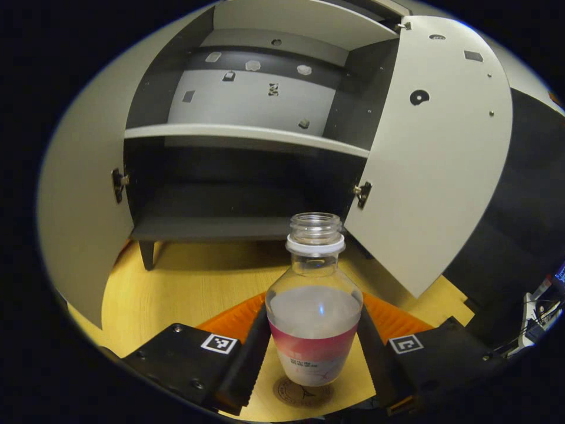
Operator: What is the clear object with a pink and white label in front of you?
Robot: A plastic bottle
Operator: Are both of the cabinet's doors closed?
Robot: No, the cabinet's doors are open.
Operator: What is the distance between the camera and the open cabinet at pixel 232,135?
Robot: 24.1 cm.
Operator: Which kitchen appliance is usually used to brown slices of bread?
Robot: A toaster
Operator: Estimate the depth separation of the surface at 368,224 relative to the bottle at pixel 314,306.
Robot: 21.8 cm.
Operator: In this photo, does the surface at 395,280 lie less than 20 cm from the point the shot was taken from? True or false?
Robot: False.
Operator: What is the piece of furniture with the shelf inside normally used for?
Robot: It is used for storing things.
